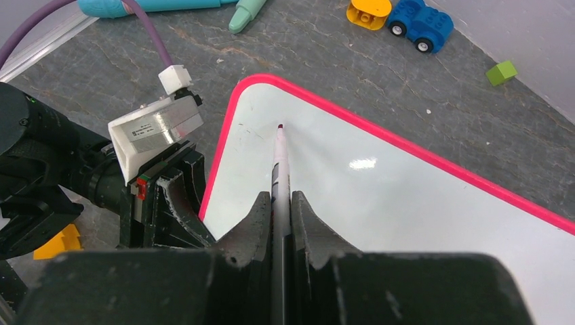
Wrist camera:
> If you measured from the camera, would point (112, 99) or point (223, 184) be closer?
Closer: point (223, 184)
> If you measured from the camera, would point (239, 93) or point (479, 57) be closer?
Closer: point (239, 93)
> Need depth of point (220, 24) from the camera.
45.8 cm from the camera.
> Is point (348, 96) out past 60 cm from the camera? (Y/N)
N.
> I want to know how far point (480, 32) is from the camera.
Estimated at 45.6 cm.
